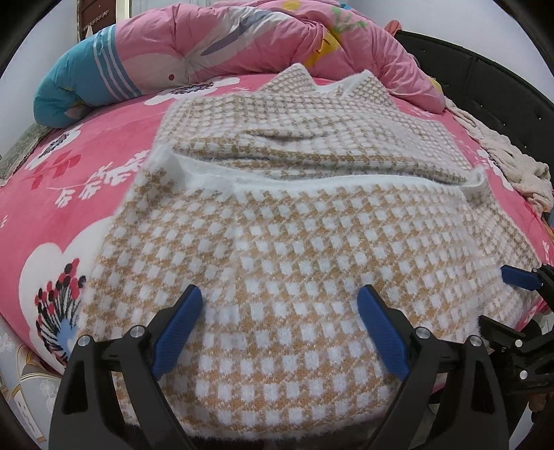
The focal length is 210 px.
Who's closer to the camera, the spot at pixel (420, 139) or the spot at pixel (309, 256)? Return JSON.
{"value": "spot at pixel (309, 256)"}
Which one is less deep in the scene, the spot at pixel (386, 100) or the spot at pixel (186, 390)? Return JSON.
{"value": "spot at pixel (186, 390)"}
Depth reading at the spot at pixel (350, 333), in millimetres? Return JSON.
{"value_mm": 96}
Identify the one closer to the camera: the spot at pixel (250, 150) or the spot at pixel (415, 133). Return JSON.
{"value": "spot at pixel (250, 150)"}
